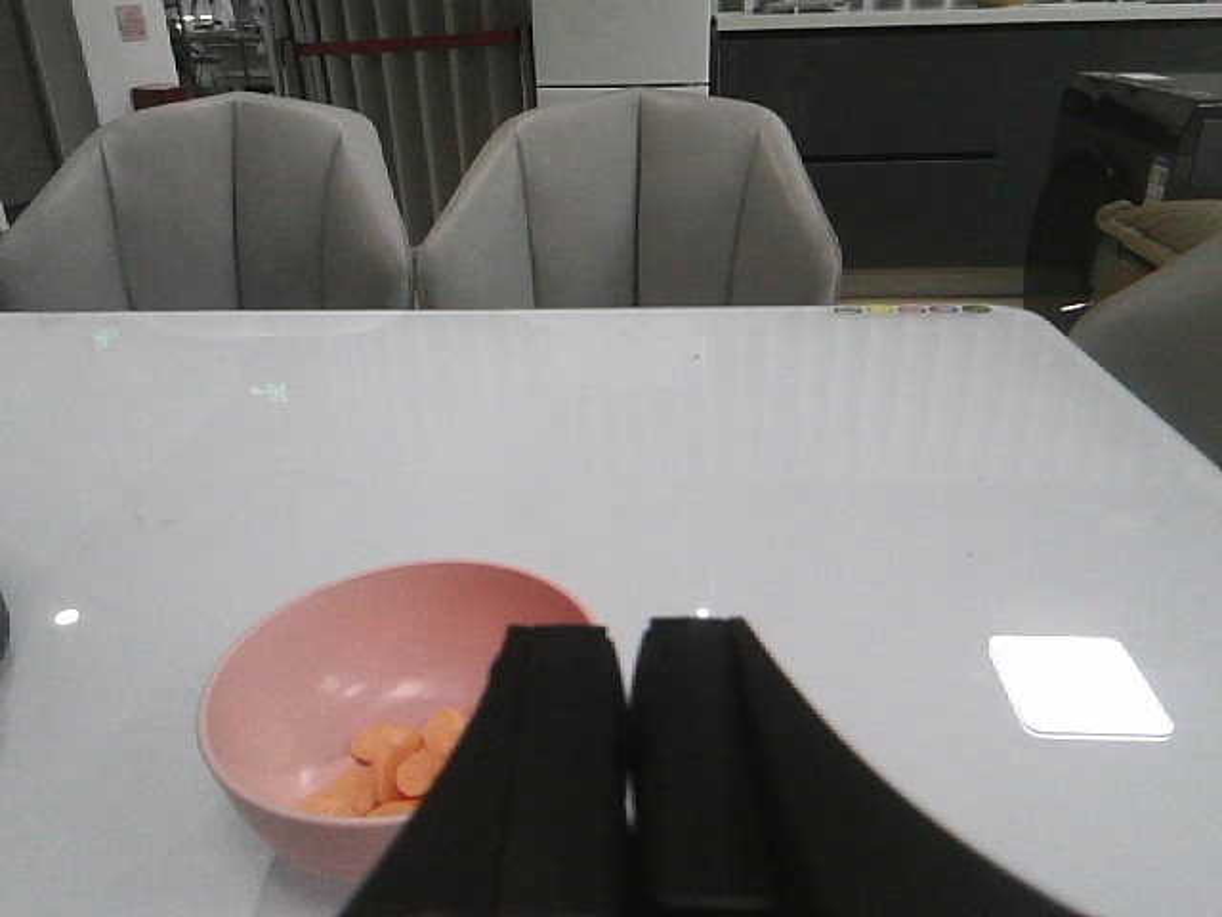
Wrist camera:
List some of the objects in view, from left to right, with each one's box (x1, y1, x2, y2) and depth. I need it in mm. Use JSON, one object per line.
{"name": "gray upholstered chair", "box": [0, 94, 411, 311], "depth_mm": 1202}
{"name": "pink bowl", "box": [197, 560, 592, 879], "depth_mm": 344}
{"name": "orange carrot piece", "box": [298, 791, 355, 818], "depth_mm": 330}
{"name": "orange carrot piece", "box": [325, 766, 376, 816], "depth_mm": 341}
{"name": "orange carrot piece", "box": [349, 722, 422, 764], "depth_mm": 358}
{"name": "orange carrot piece", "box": [372, 745, 420, 806], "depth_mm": 349}
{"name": "orange carrot piece", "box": [395, 747, 447, 799], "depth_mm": 339}
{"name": "gray upholstered chair", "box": [416, 90, 840, 309], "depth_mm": 1167}
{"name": "orange carrot piece", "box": [422, 709, 468, 757], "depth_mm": 356}
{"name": "white square coaster", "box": [989, 636, 1174, 741], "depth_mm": 394}
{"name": "gray upholstered chair", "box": [1069, 235, 1222, 464], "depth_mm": 734}

